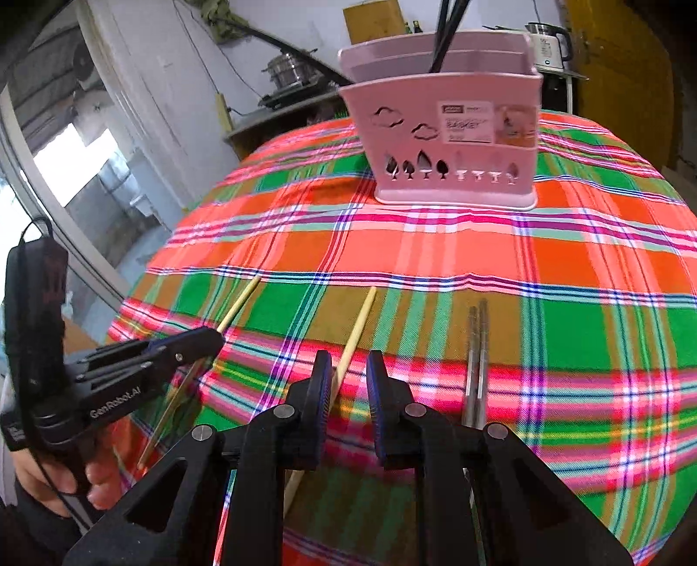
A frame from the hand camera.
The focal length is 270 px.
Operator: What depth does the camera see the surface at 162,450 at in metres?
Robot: 0.137 meters
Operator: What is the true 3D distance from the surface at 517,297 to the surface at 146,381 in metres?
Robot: 0.203 meters
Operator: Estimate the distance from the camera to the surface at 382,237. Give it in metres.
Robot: 0.196 meters
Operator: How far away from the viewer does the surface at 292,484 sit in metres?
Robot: 0.108 meters
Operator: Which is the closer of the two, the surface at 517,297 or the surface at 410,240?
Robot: The surface at 517,297
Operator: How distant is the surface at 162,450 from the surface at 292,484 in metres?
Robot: 0.114 meters
